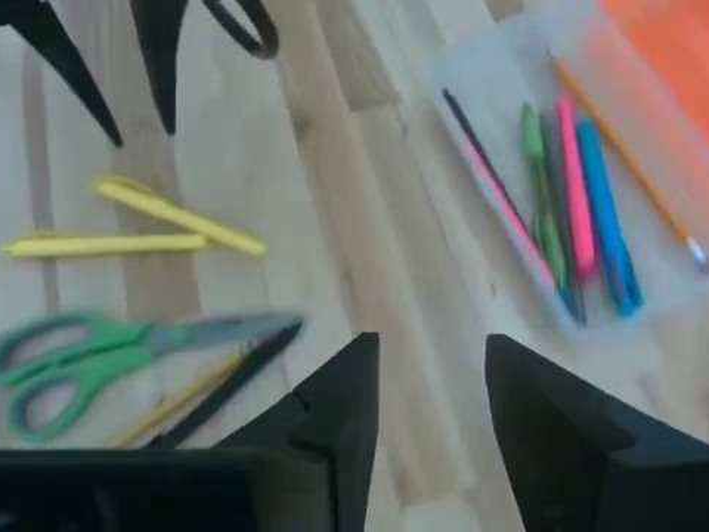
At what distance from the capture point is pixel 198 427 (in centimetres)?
28.6

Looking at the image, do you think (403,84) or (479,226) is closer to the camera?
(479,226)

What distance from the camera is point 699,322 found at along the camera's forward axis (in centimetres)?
27.8

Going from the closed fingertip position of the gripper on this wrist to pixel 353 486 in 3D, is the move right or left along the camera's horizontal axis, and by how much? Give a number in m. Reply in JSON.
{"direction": "left", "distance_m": 0.018}

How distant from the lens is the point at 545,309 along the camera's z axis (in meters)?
0.292

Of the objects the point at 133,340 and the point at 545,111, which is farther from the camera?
the point at 545,111

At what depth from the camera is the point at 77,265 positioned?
1.094 feet

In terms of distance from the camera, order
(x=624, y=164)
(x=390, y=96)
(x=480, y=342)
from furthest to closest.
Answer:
(x=390, y=96) > (x=624, y=164) > (x=480, y=342)

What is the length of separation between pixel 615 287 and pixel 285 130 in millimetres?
246

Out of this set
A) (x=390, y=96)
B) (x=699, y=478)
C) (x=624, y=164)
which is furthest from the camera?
(x=390, y=96)

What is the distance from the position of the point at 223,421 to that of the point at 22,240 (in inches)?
7.47

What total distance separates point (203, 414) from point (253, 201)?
0.142 metres

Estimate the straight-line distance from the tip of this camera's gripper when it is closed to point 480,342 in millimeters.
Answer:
192

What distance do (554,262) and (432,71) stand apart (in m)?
0.173

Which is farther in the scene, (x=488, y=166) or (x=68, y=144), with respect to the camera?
(x=68, y=144)

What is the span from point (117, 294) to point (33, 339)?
57mm

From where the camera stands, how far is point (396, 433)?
0.277m

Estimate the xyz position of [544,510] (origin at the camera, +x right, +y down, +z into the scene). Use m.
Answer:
(0.030, 0.039, 0.075)

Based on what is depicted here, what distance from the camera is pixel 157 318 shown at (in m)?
0.315

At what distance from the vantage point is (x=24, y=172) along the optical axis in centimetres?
36.4

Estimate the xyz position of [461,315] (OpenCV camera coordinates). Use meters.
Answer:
(0.067, 0.031, 0.296)

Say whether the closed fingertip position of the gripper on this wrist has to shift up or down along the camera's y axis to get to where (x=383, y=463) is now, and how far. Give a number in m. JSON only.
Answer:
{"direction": "down", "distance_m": 0.093}

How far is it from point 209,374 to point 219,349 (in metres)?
0.016

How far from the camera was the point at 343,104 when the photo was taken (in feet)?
1.172

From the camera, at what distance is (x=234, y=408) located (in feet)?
0.954

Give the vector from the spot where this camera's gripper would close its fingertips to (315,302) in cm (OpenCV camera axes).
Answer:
(-4.2, 0.4, 20.0)

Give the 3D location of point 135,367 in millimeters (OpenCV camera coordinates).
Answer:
(-133, 62, 303)
